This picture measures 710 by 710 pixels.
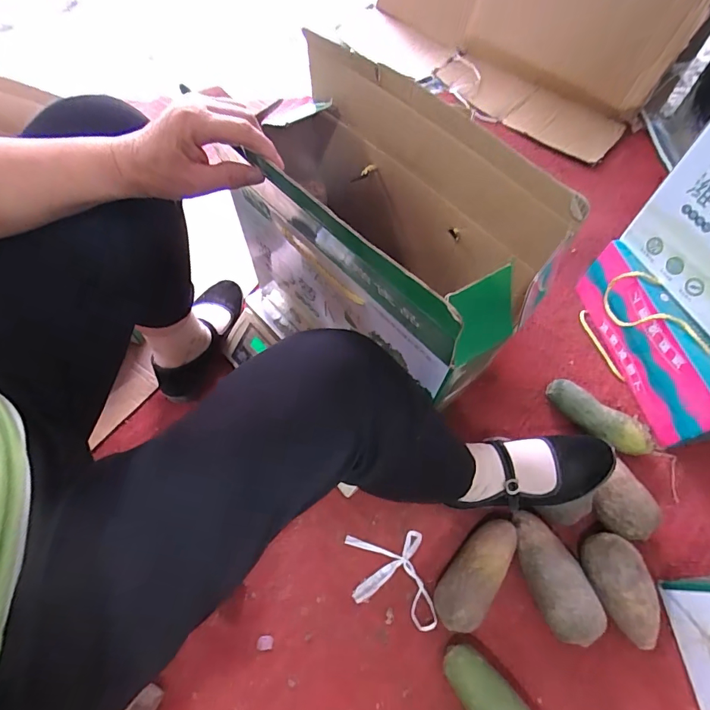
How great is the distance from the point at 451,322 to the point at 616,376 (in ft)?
2.085

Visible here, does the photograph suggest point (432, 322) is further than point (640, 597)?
No

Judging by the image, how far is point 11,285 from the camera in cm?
38.6

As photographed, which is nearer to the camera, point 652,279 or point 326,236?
point 326,236

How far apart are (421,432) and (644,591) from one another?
1.445 ft

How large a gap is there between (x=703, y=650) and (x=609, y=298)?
0.517 m

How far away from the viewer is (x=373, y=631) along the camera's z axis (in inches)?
22.96

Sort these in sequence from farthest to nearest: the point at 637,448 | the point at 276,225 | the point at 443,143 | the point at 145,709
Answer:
the point at 637,448, the point at 145,709, the point at 276,225, the point at 443,143

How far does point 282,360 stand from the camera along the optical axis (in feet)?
1.006

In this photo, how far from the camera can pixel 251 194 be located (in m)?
0.451

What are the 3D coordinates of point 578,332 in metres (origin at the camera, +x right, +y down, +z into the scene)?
(0.426, -0.044, 0.818)

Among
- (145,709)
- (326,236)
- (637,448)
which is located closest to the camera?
(326,236)

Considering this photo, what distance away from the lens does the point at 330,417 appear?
30.0cm

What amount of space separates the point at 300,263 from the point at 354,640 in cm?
50.3

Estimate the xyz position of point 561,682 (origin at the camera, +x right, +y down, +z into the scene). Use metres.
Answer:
(0.270, 0.428, 0.560)

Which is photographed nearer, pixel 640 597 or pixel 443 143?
pixel 443 143

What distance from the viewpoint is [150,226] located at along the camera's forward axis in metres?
0.430

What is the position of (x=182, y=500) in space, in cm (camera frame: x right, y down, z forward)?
(-13.0, 10.9, 32.2)

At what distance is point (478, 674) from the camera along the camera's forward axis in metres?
0.521

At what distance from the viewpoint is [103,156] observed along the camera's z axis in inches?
13.03

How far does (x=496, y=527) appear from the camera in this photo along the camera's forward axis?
599 millimetres

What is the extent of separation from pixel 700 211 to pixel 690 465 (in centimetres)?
40.5

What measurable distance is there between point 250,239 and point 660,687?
80.5 cm
